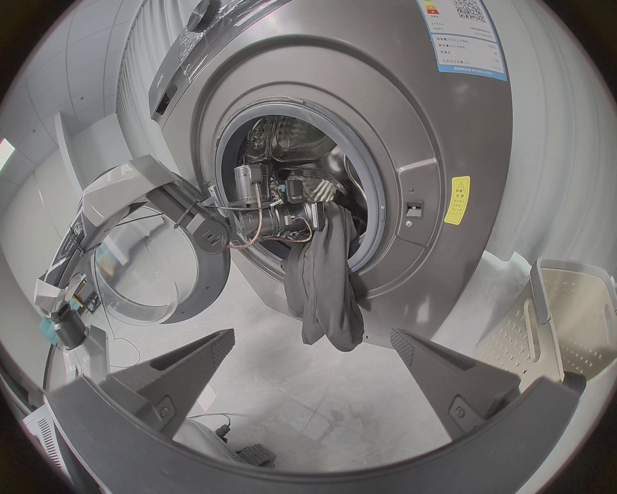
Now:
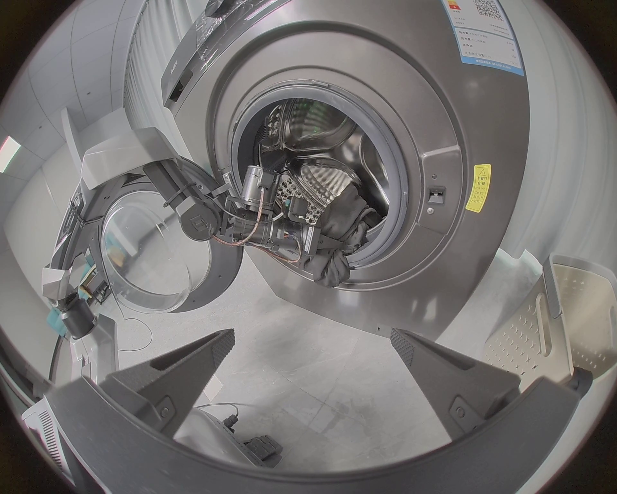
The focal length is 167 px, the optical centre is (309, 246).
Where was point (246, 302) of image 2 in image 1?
[236, 312]
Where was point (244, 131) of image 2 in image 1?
[227, 146]
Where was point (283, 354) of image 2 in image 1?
[273, 363]
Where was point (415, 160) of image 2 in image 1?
[392, 174]
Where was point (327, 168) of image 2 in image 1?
[314, 178]
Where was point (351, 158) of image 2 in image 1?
[337, 168]
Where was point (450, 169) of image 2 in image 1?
[428, 182]
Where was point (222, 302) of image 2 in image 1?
[213, 312]
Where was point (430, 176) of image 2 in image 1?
[407, 190]
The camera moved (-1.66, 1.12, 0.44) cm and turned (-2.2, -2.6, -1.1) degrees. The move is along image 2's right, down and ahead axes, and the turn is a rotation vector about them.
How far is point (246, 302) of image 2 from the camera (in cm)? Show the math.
In image 1: (236, 312)
Lens distortion: too large to triangulate
Depth: about 74.0 cm
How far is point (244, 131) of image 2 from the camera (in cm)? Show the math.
In image 1: (227, 146)
Lens distortion: too large to triangulate
Depth: about 23.2 cm
